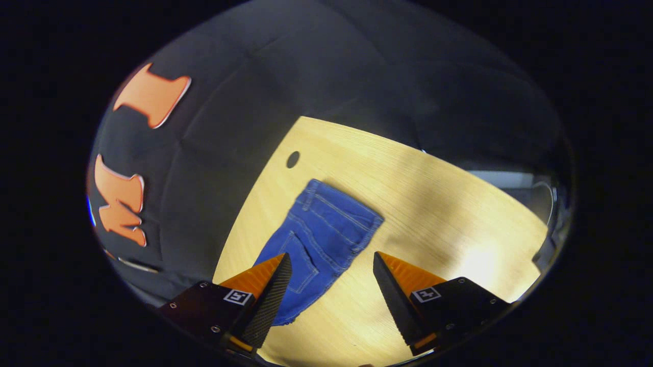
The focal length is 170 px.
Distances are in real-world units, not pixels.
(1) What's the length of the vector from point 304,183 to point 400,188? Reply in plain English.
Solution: A string stretched from point 304,183 to point 400,188 would measure 6.7 in.
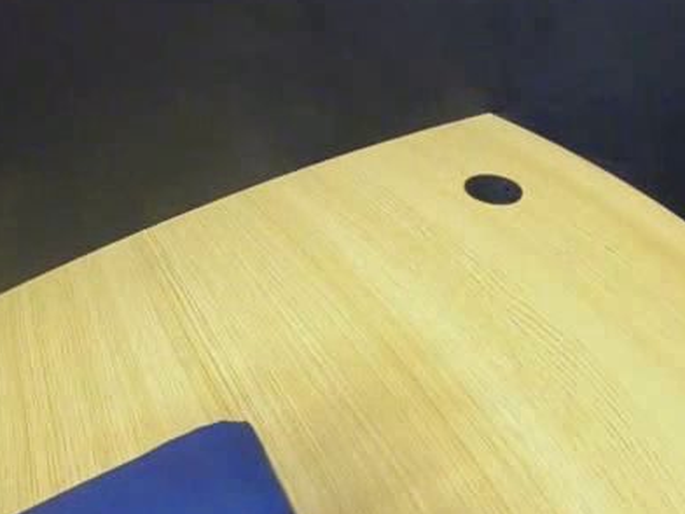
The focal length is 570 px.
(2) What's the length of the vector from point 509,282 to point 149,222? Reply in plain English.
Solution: A string stretched from point 509,282 to point 149,222 would measure 12.9 in.
